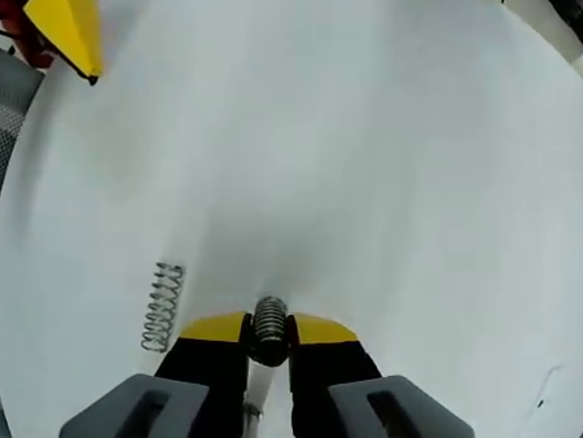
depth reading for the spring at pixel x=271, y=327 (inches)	4.1
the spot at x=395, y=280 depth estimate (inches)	6.0
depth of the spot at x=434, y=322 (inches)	6.0
